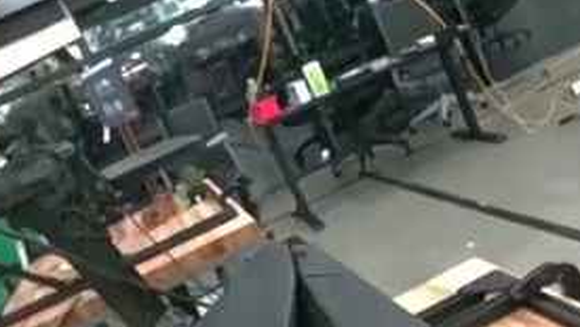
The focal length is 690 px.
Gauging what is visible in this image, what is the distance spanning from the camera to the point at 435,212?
405.0cm

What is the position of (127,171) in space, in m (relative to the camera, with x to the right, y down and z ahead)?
(-0.715, 0.036, 2.959)

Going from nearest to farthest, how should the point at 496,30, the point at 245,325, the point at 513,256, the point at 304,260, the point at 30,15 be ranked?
the point at 245,325 < the point at 304,260 < the point at 513,256 < the point at 30,15 < the point at 496,30

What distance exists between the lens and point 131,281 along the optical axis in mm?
703

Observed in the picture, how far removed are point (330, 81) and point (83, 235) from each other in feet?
13.821

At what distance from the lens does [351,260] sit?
3.872 meters

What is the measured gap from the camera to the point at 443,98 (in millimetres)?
5554

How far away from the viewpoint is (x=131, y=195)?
9.333 ft

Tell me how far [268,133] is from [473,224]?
1.854 meters

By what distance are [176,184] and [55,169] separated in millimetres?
1837

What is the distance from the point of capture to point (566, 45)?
5.477 m

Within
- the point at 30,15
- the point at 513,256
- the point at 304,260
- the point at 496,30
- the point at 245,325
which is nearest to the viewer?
the point at 245,325

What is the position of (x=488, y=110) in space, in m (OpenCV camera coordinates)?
(1.543, -0.415, 5.523)

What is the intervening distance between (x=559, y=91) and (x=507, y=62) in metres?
0.444

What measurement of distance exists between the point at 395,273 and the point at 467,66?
7.839 feet

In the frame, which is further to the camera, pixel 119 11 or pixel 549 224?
pixel 119 11

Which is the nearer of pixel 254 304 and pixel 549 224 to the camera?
pixel 254 304

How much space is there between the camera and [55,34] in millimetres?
4867

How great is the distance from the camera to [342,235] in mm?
4350

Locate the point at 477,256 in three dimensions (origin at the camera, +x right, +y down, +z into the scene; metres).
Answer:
(0.857, 0.427, 3.237)

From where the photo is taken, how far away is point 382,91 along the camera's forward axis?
5.392 m

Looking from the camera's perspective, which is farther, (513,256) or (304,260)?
(513,256)

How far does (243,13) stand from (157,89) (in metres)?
0.842
